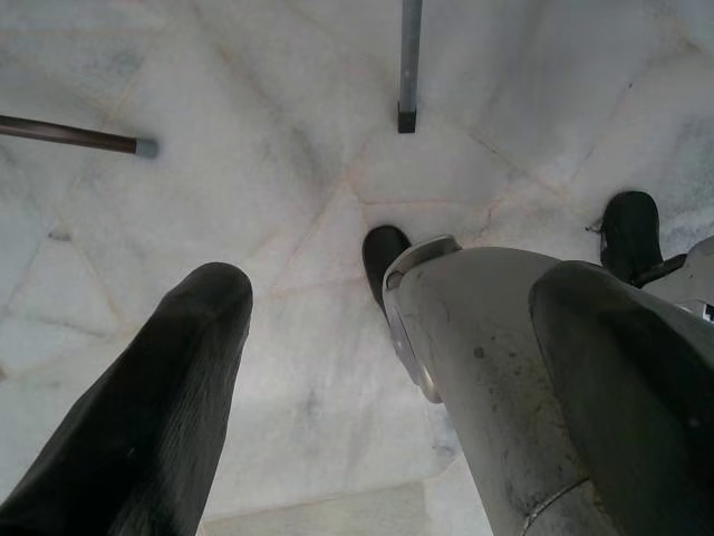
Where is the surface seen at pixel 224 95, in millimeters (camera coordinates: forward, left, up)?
(566, 174, 231)

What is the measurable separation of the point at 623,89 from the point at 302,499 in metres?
0.716

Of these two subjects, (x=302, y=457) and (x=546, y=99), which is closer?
(x=546, y=99)

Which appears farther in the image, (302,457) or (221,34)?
(302,457)

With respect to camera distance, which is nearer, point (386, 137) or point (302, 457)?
point (386, 137)

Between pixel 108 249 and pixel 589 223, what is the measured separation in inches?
25.62

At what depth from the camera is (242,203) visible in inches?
23.17

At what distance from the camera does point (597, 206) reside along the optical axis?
0.588 metres

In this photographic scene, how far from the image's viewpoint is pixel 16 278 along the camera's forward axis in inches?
24.06

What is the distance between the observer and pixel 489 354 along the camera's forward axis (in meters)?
0.129

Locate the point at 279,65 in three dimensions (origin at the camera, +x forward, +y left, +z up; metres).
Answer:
(0.560, 0.103, 0.267)

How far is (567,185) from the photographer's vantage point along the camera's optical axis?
583mm

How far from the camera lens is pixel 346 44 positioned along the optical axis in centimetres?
55.4

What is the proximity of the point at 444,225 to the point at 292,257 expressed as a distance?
0.680 ft

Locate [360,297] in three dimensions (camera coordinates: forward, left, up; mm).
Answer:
(607, -1, -31)

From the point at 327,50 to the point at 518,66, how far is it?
243 millimetres

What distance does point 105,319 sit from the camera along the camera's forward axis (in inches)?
24.41

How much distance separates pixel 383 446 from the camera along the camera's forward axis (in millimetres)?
644

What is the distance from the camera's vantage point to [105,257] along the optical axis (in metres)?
0.603

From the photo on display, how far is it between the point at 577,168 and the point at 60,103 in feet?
2.232

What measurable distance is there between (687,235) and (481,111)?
0.325m
